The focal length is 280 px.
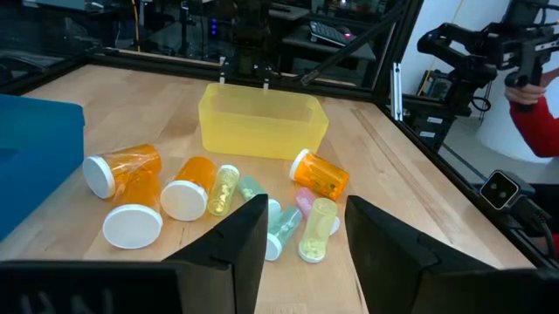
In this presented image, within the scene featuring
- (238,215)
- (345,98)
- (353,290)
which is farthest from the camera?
(345,98)

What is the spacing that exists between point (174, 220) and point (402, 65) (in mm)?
679

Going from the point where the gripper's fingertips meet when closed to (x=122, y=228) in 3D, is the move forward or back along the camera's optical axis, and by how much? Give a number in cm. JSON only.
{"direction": "forward", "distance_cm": 12.6}

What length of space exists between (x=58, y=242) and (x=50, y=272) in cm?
27.6

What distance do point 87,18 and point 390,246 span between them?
2.65 metres

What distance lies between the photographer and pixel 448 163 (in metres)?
0.50

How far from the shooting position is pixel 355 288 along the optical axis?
25.6 centimetres

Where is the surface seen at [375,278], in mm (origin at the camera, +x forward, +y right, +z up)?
(79, 26, -33)

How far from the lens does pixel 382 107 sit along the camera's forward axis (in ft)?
2.43

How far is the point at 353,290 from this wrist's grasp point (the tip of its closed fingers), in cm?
18.3

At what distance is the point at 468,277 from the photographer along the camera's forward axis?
45 millimetres

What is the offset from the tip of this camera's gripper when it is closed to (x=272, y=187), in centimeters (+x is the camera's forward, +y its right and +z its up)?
(25.7, -2.2, -1.7)

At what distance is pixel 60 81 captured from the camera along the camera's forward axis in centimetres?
55.0

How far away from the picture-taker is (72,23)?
2265mm

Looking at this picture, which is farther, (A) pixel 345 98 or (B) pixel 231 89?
(A) pixel 345 98

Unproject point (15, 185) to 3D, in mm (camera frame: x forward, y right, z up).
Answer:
(236, -225, -22)

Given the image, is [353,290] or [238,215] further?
[353,290]

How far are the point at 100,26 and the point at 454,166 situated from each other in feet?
8.19

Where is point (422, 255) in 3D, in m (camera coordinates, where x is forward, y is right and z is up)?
(0.062, 0.031, -0.021)

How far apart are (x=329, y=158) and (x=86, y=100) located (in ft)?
1.43

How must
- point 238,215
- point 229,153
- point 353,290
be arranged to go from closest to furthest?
point 238,215, point 353,290, point 229,153

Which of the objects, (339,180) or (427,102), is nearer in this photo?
(339,180)

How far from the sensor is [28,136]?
33.6cm

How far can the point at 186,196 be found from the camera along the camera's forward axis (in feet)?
0.92

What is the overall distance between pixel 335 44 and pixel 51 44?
9.650ft

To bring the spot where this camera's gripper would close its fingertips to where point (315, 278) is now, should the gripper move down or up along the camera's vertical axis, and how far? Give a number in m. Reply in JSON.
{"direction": "down", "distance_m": 0.090}

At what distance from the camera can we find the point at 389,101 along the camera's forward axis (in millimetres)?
758
